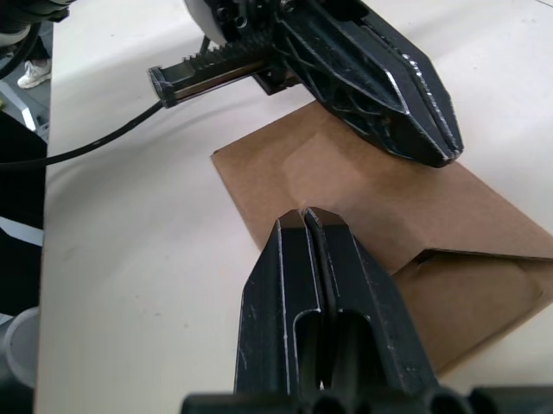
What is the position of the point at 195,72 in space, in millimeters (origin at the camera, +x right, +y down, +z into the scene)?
(-28, -47, 117)

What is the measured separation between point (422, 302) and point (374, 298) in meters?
0.036

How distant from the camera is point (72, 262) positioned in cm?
20.2

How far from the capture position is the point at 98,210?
219 mm

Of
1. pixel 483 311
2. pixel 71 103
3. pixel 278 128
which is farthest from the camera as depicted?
pixel 71 103

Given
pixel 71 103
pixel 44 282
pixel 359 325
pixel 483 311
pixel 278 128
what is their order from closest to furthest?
pixel 359 325 → pixel 483 311 → pixel 278 128 → pixel 44 282 → pixel 71 103

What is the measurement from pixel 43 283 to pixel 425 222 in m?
0.212

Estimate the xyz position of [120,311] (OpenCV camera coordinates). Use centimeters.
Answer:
(-8.1, 5.5, 17.6)

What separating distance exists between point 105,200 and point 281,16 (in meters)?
0.170

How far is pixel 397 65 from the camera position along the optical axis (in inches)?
3.73

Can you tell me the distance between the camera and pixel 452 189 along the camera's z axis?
0.336 ft

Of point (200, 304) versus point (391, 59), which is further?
point (200, 304)

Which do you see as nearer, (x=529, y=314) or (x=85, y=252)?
(x=529, y=314)

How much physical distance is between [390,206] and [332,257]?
0.129 feet

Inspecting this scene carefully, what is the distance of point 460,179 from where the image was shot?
0.105 metres

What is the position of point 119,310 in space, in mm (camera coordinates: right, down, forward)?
(-82, 54, 177)

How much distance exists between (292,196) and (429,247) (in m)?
0.046

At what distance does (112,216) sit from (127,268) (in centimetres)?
4.3

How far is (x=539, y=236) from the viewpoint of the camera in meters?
0.093

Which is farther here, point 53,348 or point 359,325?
point 53,348

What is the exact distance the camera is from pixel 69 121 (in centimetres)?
28.0

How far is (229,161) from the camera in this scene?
134 mm

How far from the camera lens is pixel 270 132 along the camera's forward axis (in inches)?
5.34
